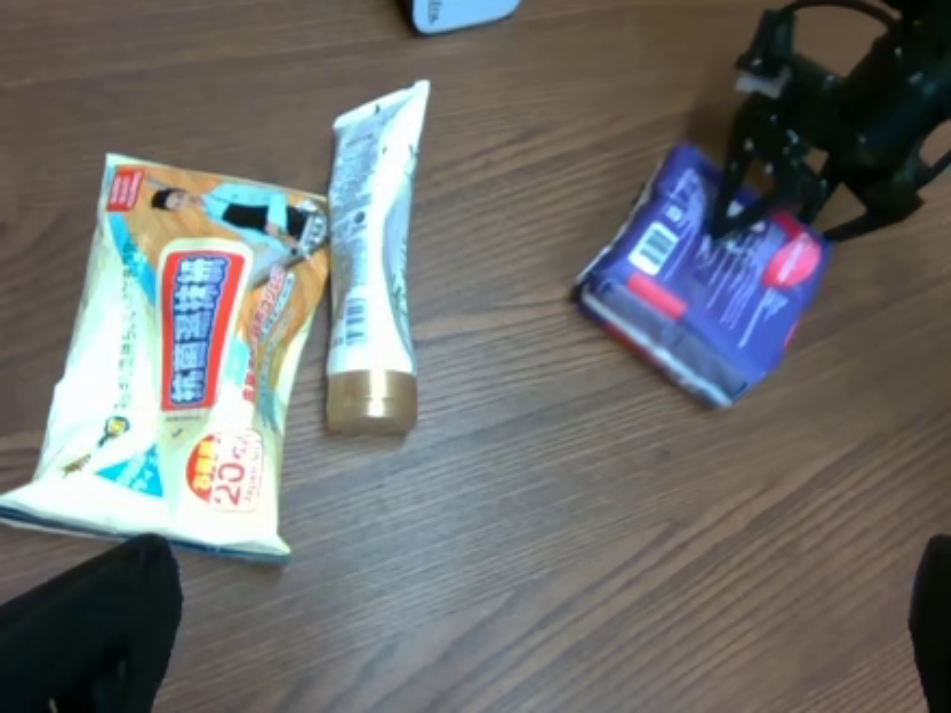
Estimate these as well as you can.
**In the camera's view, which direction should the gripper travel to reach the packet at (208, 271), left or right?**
left

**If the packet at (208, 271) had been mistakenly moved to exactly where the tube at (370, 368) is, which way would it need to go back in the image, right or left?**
left

